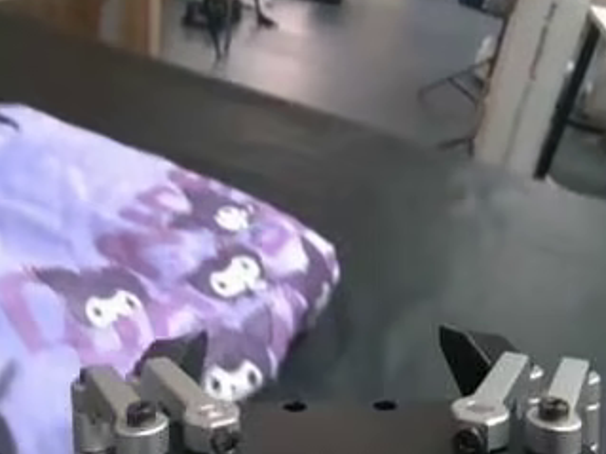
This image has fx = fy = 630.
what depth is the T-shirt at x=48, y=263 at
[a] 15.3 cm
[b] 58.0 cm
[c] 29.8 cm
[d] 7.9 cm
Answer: [c] 29.8 cm
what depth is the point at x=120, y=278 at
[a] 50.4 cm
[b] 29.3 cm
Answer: [b] 29.3 cm
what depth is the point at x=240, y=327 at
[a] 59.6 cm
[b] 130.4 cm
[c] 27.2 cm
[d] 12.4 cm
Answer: [c] 27.2 cm
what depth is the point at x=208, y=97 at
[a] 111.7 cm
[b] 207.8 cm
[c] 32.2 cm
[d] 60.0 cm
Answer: [d] 60.0 cm
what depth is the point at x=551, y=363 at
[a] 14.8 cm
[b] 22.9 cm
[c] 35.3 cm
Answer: [c] 35.3 cm
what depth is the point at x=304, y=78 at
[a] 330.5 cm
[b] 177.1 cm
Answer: [a] 330.5 cm
